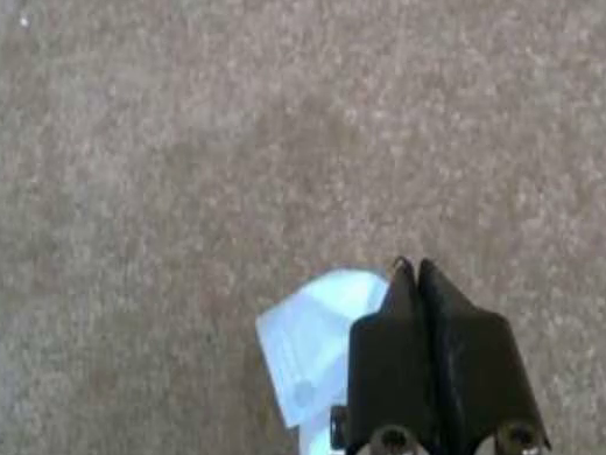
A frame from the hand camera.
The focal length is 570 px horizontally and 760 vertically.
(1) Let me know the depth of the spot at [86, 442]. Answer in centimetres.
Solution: 23 centimetres.
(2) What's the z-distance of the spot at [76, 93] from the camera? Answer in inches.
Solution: 13 inches.
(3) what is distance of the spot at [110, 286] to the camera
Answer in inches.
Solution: 10 inches.
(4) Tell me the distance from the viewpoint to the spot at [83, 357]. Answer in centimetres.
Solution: 25 centimetres.
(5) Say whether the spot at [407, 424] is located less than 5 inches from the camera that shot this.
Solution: Yes.
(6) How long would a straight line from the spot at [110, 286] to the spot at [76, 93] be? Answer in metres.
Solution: 0.10 metres.
